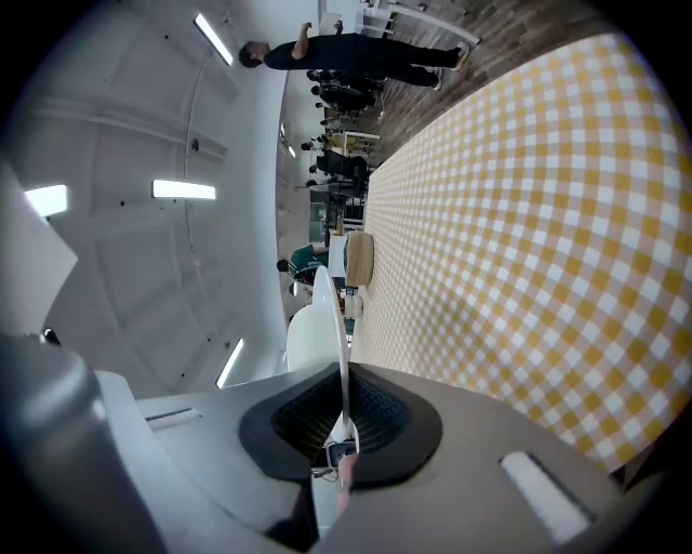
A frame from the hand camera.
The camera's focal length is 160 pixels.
Input: Which is closest to the camera between the spot at 484,313 and the spot at 228,275?
Output: The spot at 484,313
Input: Which is closest to the camera between the spot at 270,193 and the spot at 228,334?
Output: The spot at 270,193
Input: Which is closest to the camera between the spot at 393,216 and the spot at 491,272?
Output: The spot at 491,272
Input: What is the distance between the camera and the spot at 204,266?
Output: 2.84 m
Input: Please estimate how far the spot at 228,275 lies from the spot at 270,193.
Output: 2.22 m
